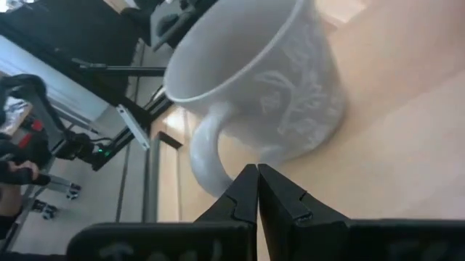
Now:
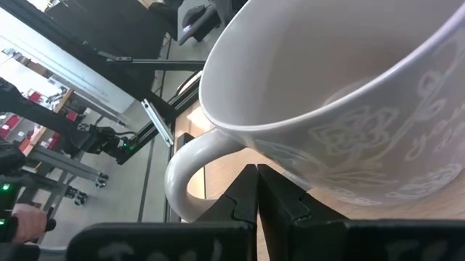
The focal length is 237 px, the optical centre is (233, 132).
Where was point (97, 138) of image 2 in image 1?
[71, 145]
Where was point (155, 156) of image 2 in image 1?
[131, 162]
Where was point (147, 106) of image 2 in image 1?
[122, 111]
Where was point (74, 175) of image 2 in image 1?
[42, 187]
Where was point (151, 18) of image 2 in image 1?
[123, 23]
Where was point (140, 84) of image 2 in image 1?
[114, 90]
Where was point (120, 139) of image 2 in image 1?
[96, 145]
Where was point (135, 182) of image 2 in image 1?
[110, 191]
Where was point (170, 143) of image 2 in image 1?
[146, 147]
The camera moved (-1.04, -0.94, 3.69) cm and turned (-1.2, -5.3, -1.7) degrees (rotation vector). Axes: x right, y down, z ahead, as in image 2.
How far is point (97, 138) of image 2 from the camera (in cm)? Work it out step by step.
Same point in image 1: (71, 145)
Lens distortion: small
With the camera's turn undone = (71, 145) rotated by (1.2, 5.3, 1.7) degrees = (101, 135)
Disparity in x = 101 - 97 = 4 px, too small to triangulate
Estimated depth ≈ 73.2 cm
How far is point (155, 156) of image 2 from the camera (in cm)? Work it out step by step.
Same point in image 1: (131, 162)
Lens distortion: small
With the camera's turn undone = (131, 162) rotated by (1.2, 5.3, 1.7) degrees = (156, 153)
Disparity in y = 153 - 156 = -3 px, too small to triangulate
Estimated depth ≈ 269.1 cm
